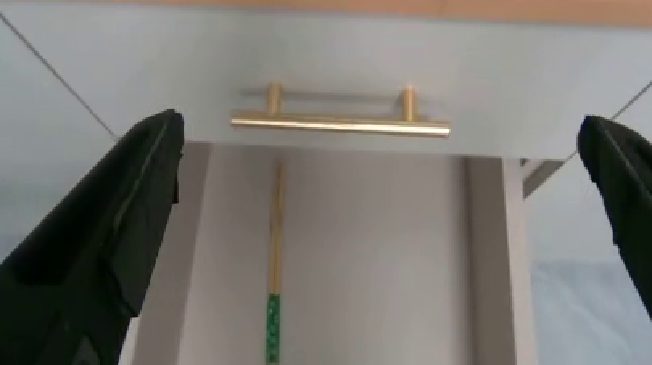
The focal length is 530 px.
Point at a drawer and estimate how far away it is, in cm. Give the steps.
Pixel: (511, 79)
Opposite edges: (52, 67), (634, 97)
Apparent size = √((634 - 52)² + (97 - 67)²) = 583 px
Physical size ≈ 40.8 cm
Depth = focal length · physical size / apparent size = 530 · 40.8 / 583 = 37.1 cm
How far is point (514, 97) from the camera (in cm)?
38.7
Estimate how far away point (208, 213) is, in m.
0.611
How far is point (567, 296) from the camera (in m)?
0.964
